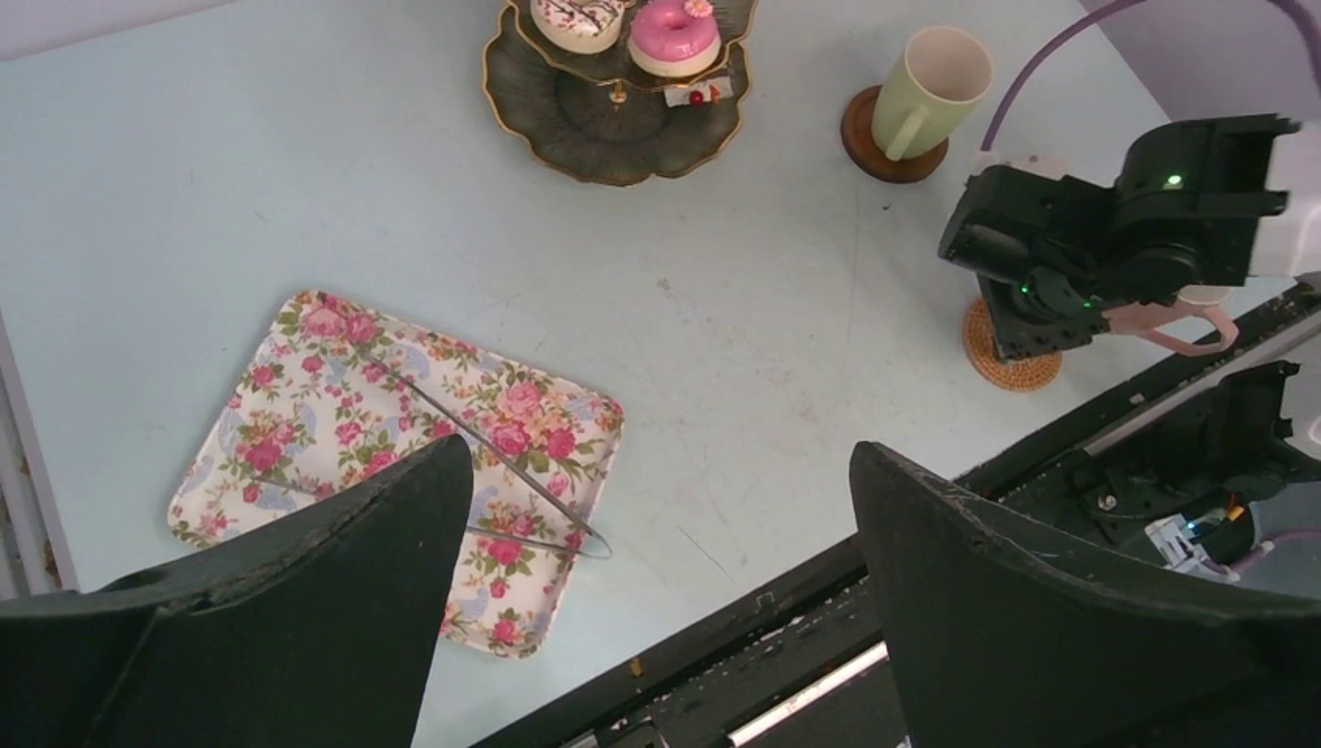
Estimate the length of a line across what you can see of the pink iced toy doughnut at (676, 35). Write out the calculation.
Real size ≈ 6.8 cm
Edges: (628, 38), (718, 38)
Apparent size = 718 − 628 = 90 px
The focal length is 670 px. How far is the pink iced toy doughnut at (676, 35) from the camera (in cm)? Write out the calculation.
Distance from the camera = focal length × real size ÷ apparent size = 670 × 6.8 ÷ 90 = 50.6 cm
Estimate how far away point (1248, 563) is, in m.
0.576
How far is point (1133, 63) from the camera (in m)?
0.767
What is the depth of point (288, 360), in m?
0.543
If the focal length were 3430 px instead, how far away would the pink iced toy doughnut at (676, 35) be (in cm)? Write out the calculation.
Distance from the camera = focal length × real size ÷ apparent size = 3430 × 6.8 ÷ 90 = 259.2 cm
